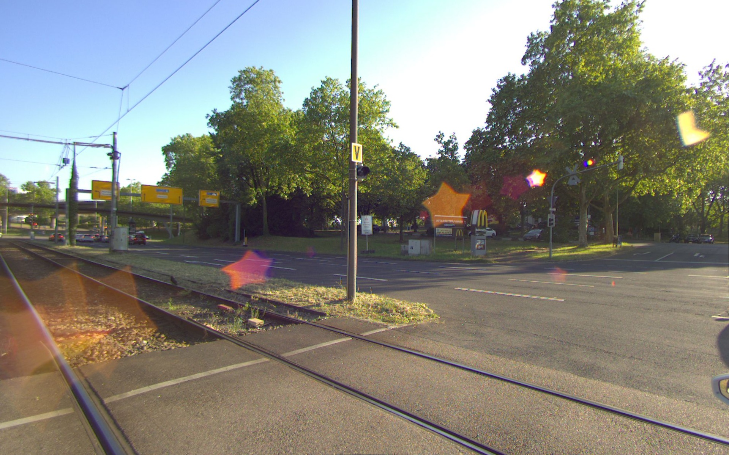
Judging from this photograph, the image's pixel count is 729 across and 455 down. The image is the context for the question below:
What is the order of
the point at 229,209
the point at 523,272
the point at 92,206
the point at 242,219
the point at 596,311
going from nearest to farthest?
the point at 596,311 < the point at 523,272 < the point at 242,219 < the point at 229,209 < the point at 92,206

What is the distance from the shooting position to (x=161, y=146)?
74332 mm

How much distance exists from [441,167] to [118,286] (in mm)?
24456

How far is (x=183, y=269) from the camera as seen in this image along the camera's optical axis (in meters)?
14.5

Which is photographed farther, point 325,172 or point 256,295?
point 325,172

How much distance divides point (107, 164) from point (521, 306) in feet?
92.3

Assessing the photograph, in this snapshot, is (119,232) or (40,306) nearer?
(40,306)

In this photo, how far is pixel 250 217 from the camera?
55.6 m

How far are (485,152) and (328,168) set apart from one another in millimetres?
14935

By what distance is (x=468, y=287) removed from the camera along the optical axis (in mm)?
11418

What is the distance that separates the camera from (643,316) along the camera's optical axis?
24.4 feet

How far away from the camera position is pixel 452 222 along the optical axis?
28410mm

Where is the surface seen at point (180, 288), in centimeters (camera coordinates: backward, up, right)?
(-1065, -159, -532)

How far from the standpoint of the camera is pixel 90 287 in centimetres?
1088

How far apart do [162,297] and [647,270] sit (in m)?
19.7

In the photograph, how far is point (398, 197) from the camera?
37.6 meters

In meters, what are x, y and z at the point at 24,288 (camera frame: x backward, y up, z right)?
(-10.29, -1.53, -9.44)

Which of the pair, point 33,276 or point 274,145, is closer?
point 33,276

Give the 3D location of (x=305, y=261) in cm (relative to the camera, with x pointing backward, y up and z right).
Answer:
(-2200, -174, -363)

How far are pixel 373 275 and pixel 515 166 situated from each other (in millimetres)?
22418

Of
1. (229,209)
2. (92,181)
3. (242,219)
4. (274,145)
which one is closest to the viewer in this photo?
(274,145)

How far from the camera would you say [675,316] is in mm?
7368

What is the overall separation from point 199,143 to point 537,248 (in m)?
59.6
